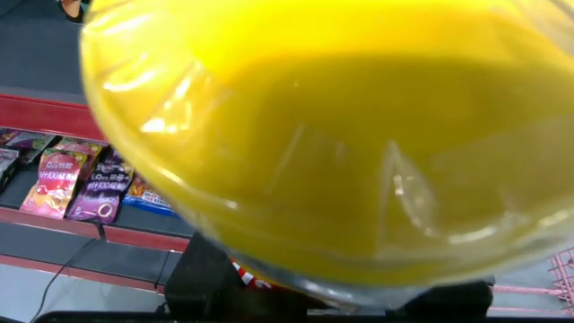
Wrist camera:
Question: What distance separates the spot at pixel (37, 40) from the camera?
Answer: 39.2 centimeters or so.

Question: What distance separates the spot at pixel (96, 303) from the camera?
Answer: 103.1 centimeters or so.

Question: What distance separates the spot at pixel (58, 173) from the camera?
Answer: 72.6 centimeters or so.

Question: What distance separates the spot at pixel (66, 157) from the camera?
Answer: 74.3 centimeters or so.

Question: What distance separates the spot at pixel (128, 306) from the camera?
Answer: 102.9 centimeters or so.

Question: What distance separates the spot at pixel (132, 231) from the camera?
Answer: 67.4 centimeters or so.

